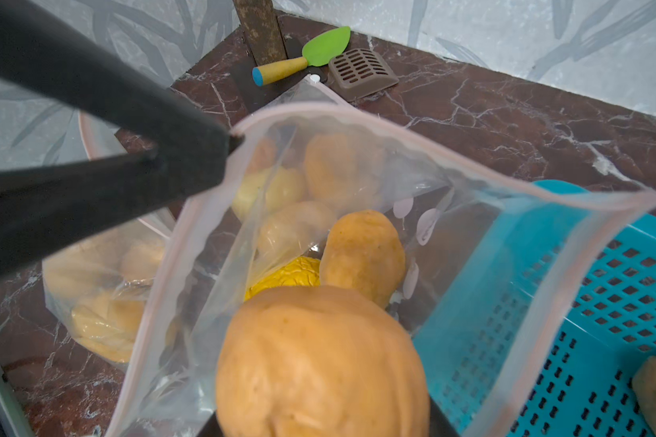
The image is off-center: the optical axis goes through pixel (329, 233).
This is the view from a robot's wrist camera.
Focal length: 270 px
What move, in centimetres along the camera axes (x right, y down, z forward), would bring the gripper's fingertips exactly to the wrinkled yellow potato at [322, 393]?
(-0.1, -2.1, -4.1)
